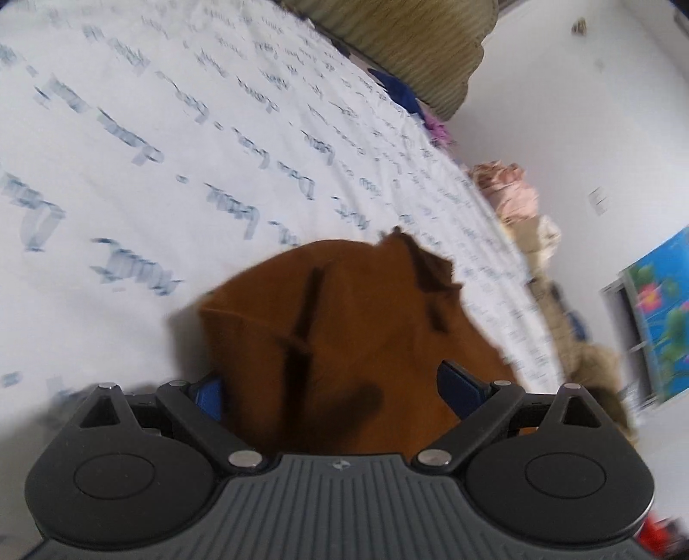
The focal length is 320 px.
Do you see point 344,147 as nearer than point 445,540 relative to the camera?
No

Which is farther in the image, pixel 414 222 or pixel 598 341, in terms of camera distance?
pixel 598 341

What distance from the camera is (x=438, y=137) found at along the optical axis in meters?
1.122

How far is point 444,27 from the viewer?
1.146 m

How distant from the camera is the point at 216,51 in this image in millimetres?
224

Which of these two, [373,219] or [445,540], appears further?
[373,219]

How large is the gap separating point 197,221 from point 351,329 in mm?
102

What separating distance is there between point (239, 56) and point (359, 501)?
0.353 meters

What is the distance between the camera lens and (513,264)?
70.5 centimetres

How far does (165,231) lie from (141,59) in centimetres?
14.2

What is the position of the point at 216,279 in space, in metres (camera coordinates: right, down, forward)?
(-0.062, -0.003, 0.153)

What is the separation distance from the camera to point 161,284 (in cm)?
12.8

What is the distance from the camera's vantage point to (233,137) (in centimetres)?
20.3

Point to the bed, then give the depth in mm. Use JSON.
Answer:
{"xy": [181, 142], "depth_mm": 164}

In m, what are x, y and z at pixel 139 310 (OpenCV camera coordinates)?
(-0.084, 0.011, 0.116)

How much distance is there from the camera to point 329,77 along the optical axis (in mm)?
414

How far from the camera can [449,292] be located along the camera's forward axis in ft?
1.025

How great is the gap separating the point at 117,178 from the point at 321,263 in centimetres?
13.0

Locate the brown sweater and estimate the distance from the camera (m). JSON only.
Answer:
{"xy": [370, 340], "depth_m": 0.186}
